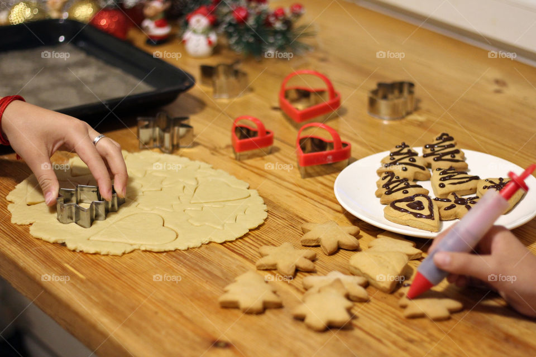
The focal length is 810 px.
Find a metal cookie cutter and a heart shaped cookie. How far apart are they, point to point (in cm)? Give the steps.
Metal cookie cutter: at (81, 212), depth ≈ 74.7 cm
Heart shaped cookie: at (414, 212), depth ≈ 73.2 cm
Offset across the image ≈ 30.3 cm
Depth offset = 74.7 - 73.2 = 1.5 cm
Straight-line distance = sqrt(offset across the image^2 + depth offset^2) = sqrt(30.3^2 + 1.5^2) = 30.3 cm
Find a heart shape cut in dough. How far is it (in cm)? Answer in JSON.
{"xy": [137, 231], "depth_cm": 74.6}
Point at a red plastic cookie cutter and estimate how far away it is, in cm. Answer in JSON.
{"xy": [308, 99], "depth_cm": 102.0}
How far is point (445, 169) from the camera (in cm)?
80.3
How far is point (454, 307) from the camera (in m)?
0.660
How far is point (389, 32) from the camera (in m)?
1.207
